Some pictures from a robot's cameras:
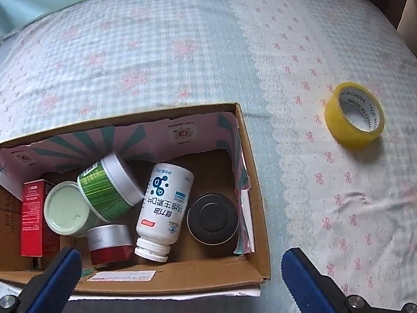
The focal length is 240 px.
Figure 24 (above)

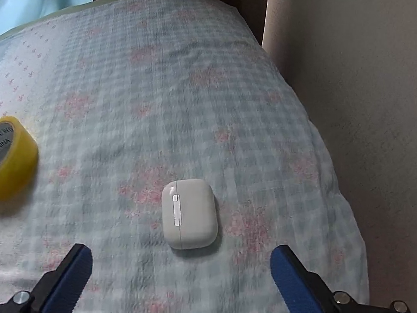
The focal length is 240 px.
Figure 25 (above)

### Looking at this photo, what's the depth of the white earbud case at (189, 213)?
18.5 centimetres

